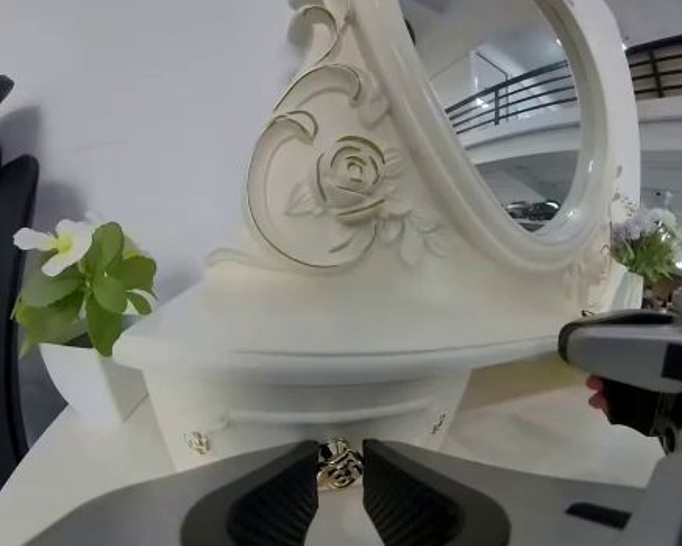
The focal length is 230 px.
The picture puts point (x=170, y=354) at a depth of 75 millimeters.
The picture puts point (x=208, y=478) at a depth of 50 millimeters.
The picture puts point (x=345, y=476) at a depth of 83 millimeters.
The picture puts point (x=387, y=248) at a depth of 225 millimeters.
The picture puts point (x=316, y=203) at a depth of 195 millimeters.
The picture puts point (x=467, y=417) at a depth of 181 millimeters.
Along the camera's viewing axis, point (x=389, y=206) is 218 millimeters out.
